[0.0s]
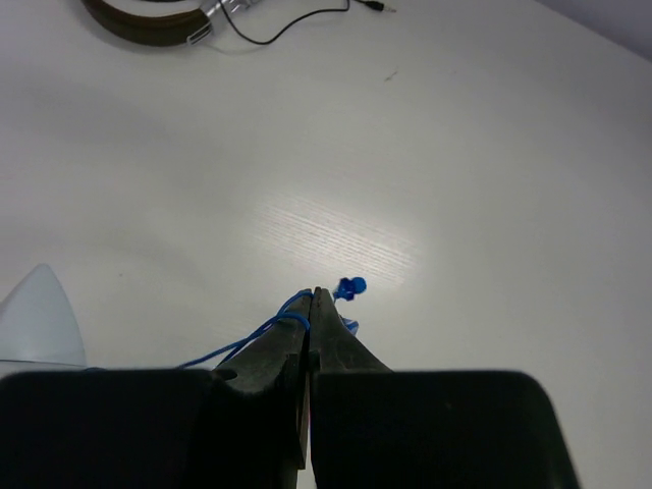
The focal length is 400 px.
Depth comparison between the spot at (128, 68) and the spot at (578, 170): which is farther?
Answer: The spot at (578, 170).
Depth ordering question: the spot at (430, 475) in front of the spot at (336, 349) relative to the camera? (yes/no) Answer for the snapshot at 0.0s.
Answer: Yes.
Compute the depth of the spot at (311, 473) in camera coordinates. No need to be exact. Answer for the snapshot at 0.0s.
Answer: 7 cm.
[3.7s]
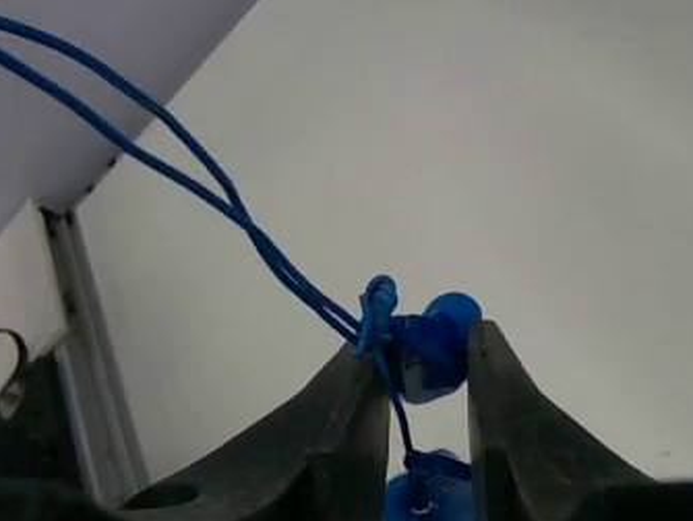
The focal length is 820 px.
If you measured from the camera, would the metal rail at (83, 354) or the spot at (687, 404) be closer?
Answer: The spot at (687, 404).
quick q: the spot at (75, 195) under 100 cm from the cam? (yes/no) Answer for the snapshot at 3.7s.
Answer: Yes.
